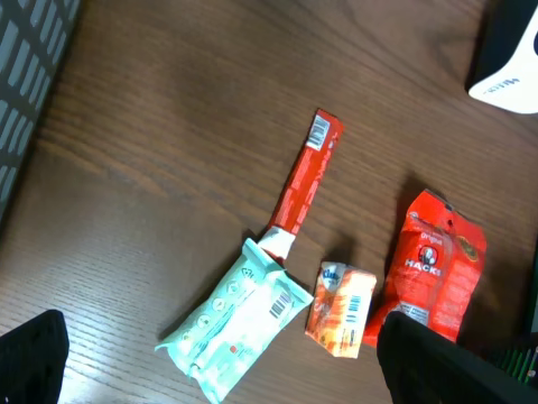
<question>If the white cube scanner and the package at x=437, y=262 swapped places, would the white cube scanner end up farther left in the picture?
(A) no
(B) yes</question>
<answer>(B) yes</answer>
<question>After rotating the picture half a turn, is the white cube scanner on the right or left of the package?
(A) right
(B) left</question>
<answer>(B) left</answer>
